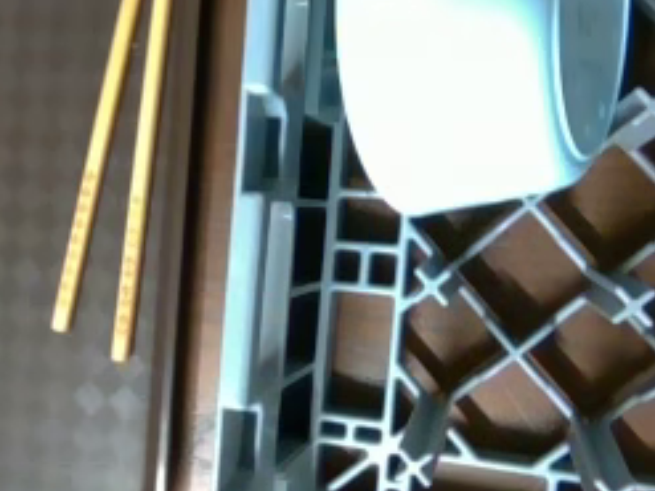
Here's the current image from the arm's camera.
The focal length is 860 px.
**Question:** Guess how far the point at column 396, row 338 is from the lens. A rough figure will do.
**Answer:** Around 0.34 m.

**Question:** If you measured from the camera, would the chopsticks at column 118, row 78 or the small white bowl at column 478, row 6 be closer?
**Answer:** The small white bowl is in front.

**Question:** I'm trying to tell which is farther from the camera, the point at column 78, row 394 or the point at column 624, row 269.
**Answer:** The point at column 78, row 394 sits farther back.

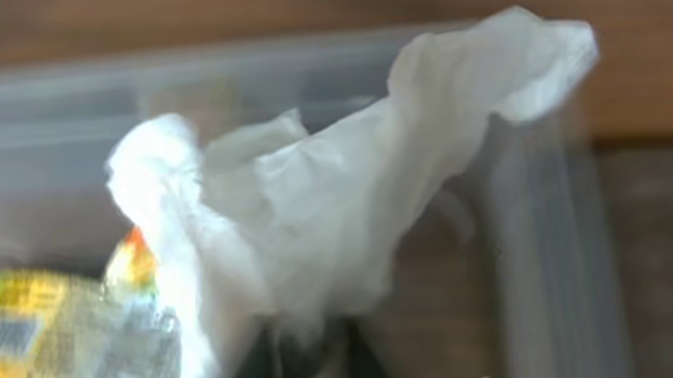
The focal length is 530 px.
**Question:** Guess how far the green-yellow wrapper at column 64, row 339 is from the lens. A rough figure will do.
**Answer:** Around 0.22 m.

**Question:** If you measured from the camera, would the point at column 26, row 289 or the point at column 264, row 224 be closer?
**Answer:** The point at column 264, row 224 is in front.

**Question:** I'm trying to tell which is farther from the camera, the point at column 119, row 51 or the crumpled white napkin at column 323, row 204.
**Answer:** The point at column 119, row 51 sits farther back.

